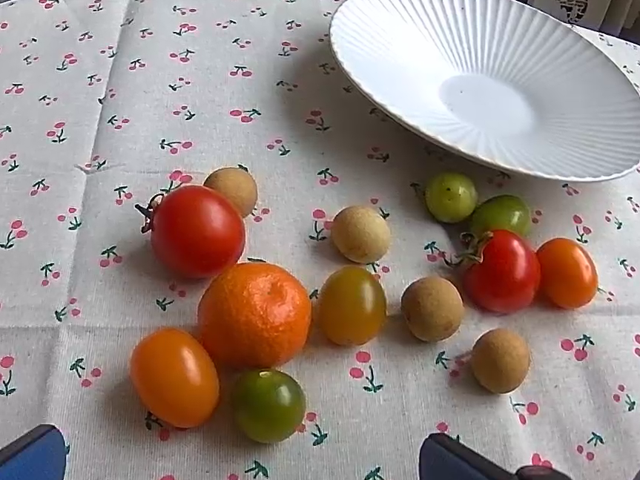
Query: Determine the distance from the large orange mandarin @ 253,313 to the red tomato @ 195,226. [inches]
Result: I'd say 1.9 in.
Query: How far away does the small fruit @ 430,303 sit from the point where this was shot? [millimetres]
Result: I'd estimate 213 mm.
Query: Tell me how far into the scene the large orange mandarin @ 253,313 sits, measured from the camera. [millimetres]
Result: The depth is 197 mm.
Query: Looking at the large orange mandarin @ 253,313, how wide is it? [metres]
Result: Maybe 0.042 m.
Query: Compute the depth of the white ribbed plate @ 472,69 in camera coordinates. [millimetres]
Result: Looks like 329 mm.
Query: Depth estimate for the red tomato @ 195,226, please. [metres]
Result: 0.221 m from the camera.
